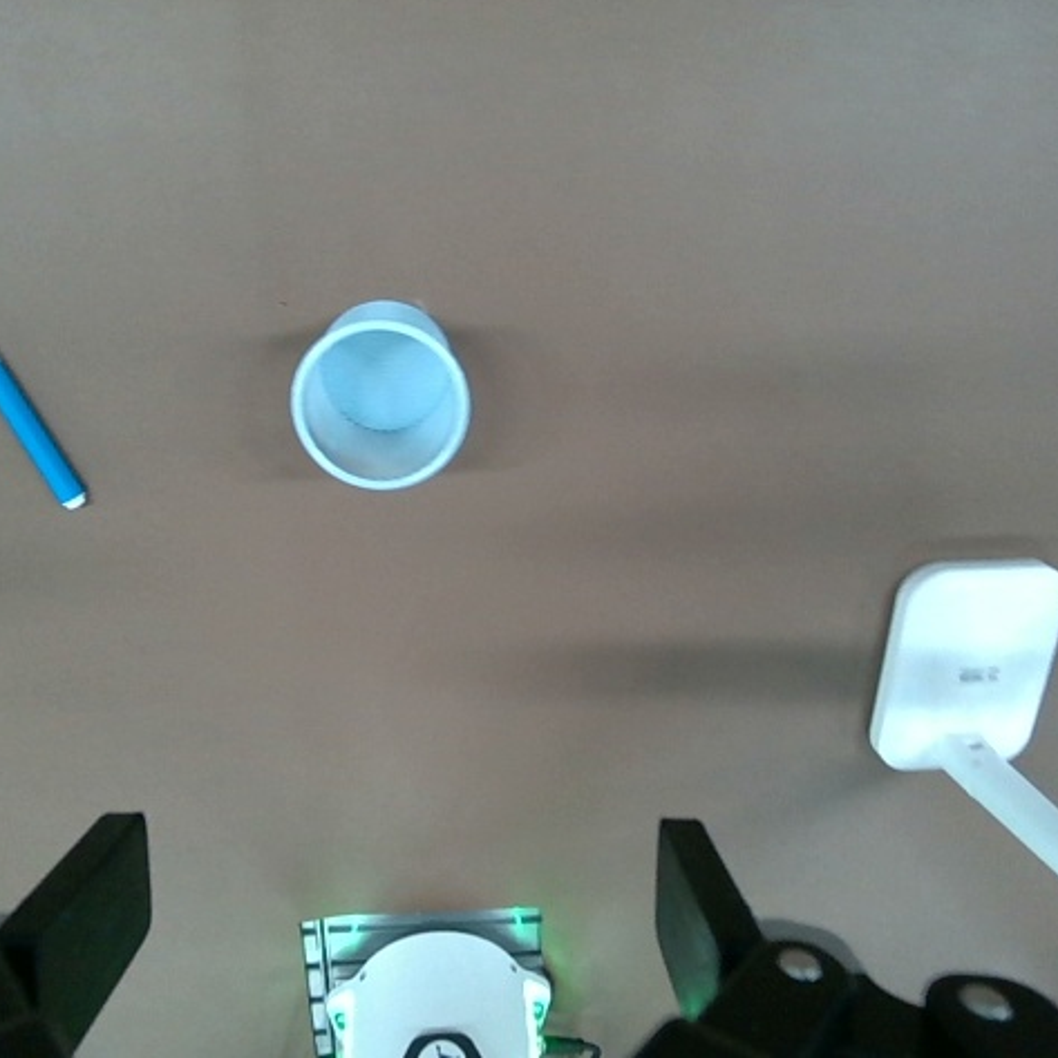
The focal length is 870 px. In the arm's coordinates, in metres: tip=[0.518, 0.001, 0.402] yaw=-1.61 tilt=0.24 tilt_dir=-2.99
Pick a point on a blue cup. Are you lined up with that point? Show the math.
Blue cup: pixel (381, 394)
Where the gripper would land: (415, 398)
Offset right in the picture ≈ -0.021 m
Offset up in the picture ≈ 0.003 m
Picture right, in the arm's axes = (cos(yaw), sin(yaw)) = (cos(-1.61), sin(-1.61)) = (-0.039, -0.999)
Picture up, in the arm's axes = (-sin(yaw), cos(yaw)) = (0.999, -0.039)
Move = offset right × picture right + offset up × picture up = -0.021 × (-0.039, -0.999) + 0.003 × (0.999, -0.039) = (0.004, 0.021) m
Goal = tip + move = (0.518, 0.001) + (0.004, 0.021) = (0.522, 0.022) m
Length of the move = √(0.004² + 0.021²) = 0.021 m
Lined up (within 0.02 m)? 0.021 ≥ 0.02, so no
